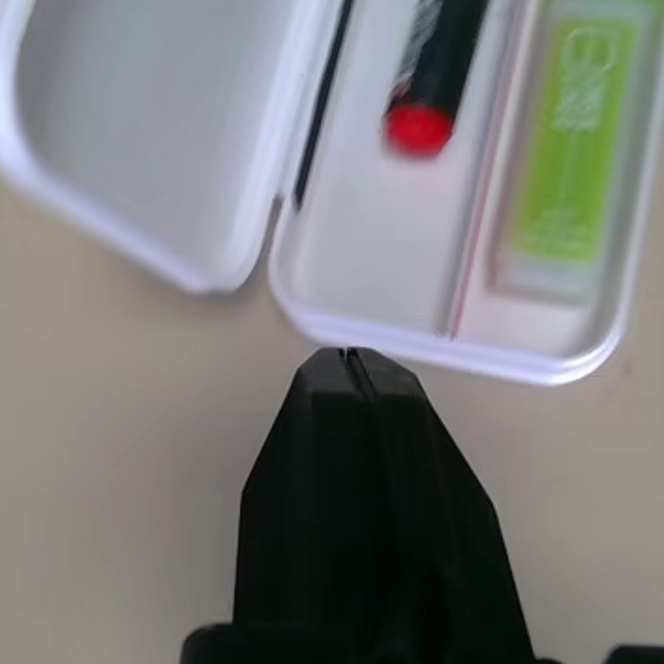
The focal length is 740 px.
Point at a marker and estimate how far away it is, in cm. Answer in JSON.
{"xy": [430, 85], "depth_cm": 18.9}
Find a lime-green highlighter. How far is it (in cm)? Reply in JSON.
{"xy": [588, 94], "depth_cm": 18.1}
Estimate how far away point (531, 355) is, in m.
0.18
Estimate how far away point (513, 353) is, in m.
0.18
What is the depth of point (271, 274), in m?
0.19
